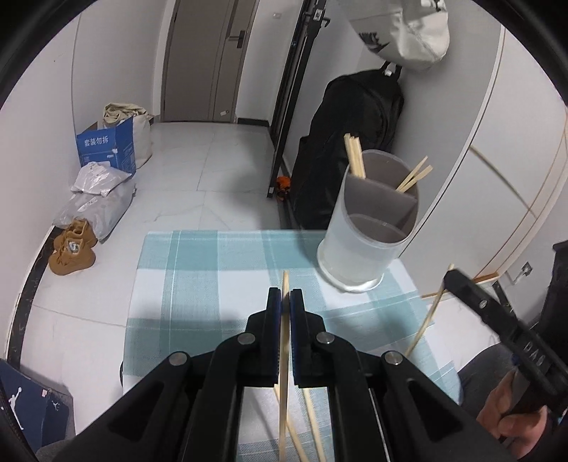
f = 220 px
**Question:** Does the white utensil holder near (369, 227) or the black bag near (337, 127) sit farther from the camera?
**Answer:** The black bag lies farther out.

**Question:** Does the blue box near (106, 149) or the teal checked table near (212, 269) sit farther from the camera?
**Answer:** The blue box lies farther out.

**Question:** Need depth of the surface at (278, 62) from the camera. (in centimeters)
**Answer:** Close to 167.6 cm.

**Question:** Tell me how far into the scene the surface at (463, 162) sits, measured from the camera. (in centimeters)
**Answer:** I'd say 28.8 cm.

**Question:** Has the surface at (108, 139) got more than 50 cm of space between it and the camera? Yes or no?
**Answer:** Yes.

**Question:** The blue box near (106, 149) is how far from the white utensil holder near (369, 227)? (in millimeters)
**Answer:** The distance is about 1228 mm.

